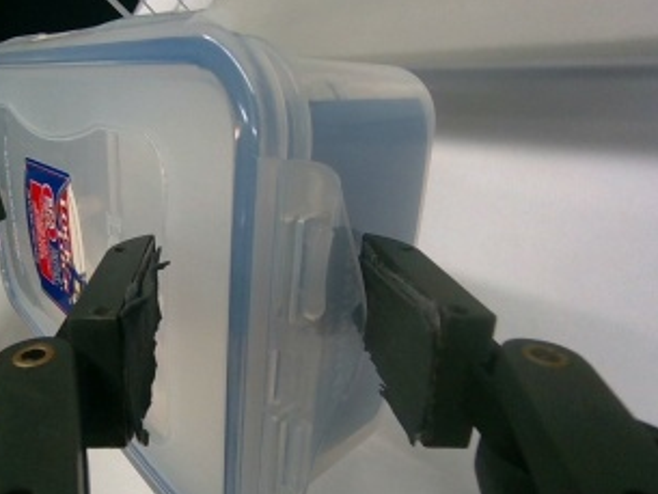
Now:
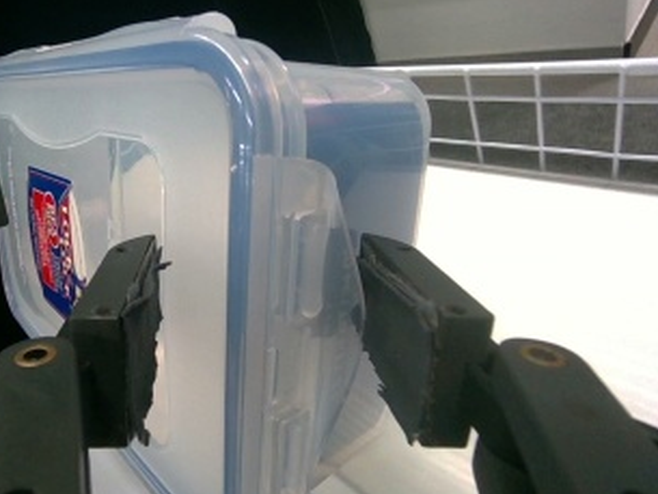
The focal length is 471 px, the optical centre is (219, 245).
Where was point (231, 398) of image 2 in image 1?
moved
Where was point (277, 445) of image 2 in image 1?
moved
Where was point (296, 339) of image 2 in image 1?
moved
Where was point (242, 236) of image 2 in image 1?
moved
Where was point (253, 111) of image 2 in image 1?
moved
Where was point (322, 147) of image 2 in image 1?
moved
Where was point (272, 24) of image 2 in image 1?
out of view
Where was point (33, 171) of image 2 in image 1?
moved
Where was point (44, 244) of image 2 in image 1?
moved
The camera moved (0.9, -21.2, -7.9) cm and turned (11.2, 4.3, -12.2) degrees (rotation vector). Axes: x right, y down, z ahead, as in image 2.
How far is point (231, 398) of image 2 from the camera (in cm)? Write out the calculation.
Same point in image 1: it moved, so can't triangulate
Depth by eye ≈ 8.8 cm
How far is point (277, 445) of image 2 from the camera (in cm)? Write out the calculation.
Same point in image 1: it moved, so can't triangulate
Depth by eye ≈ 9.1 cm
